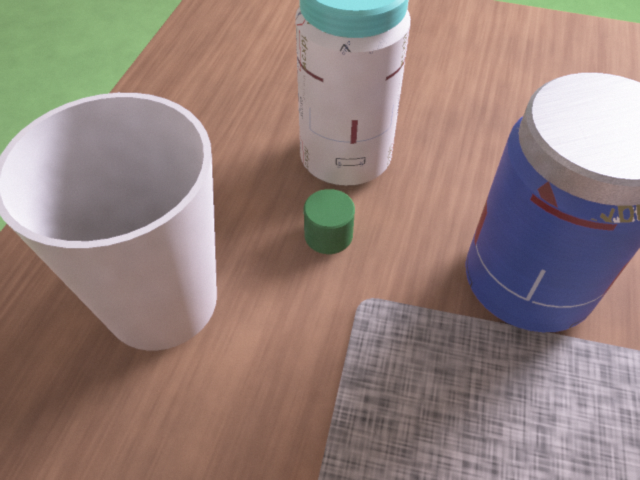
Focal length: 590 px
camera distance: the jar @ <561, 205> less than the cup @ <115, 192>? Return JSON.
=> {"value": true}
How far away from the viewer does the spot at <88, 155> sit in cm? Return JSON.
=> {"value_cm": 27.6}
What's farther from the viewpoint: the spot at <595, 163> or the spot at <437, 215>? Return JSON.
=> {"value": "spot at <437, 215>"}
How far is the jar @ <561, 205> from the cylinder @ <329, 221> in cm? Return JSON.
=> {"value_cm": 12.8}
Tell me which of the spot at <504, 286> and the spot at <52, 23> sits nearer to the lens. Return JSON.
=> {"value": "spot at <504, 286>"}
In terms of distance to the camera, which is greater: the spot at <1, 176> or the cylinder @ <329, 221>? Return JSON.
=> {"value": "cylinder @ <329, 221>"}
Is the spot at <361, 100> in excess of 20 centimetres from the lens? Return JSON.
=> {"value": true}
